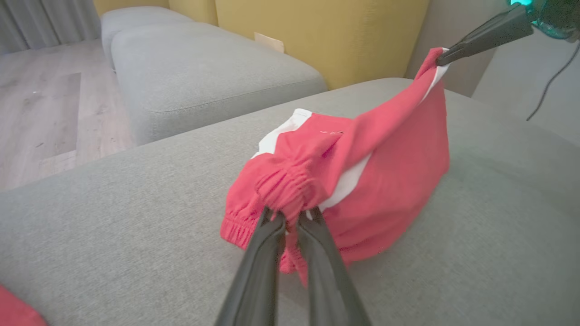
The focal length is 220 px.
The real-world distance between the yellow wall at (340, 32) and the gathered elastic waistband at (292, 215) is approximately 0.740m.
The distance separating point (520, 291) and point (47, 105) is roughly 1.967m.
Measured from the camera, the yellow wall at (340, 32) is 0.660m away.
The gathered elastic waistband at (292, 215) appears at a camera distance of 0.087m.
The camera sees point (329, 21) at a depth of 0.675m.
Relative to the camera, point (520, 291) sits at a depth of 0.185m.
